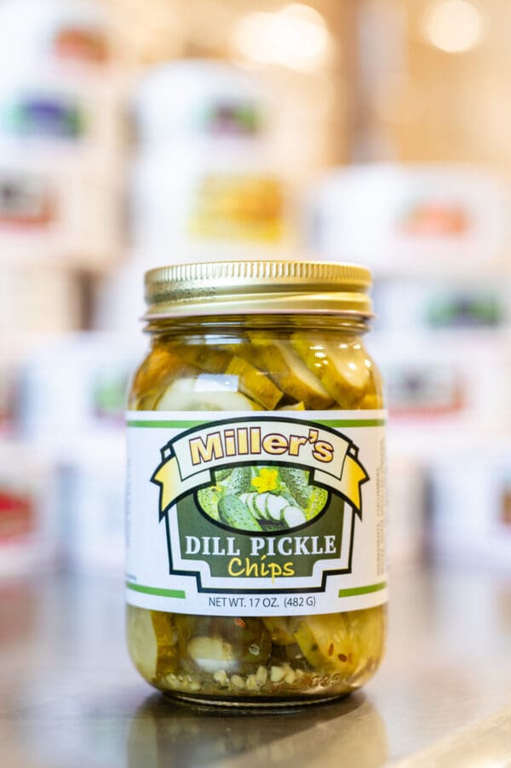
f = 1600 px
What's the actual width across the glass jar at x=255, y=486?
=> Best guess: 0.077 metres.
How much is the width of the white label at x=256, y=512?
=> 0.078 metres wide.
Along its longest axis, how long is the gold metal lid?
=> Roughly 0.069 metres at its longest.
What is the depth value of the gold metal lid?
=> 0.491 metres or so.
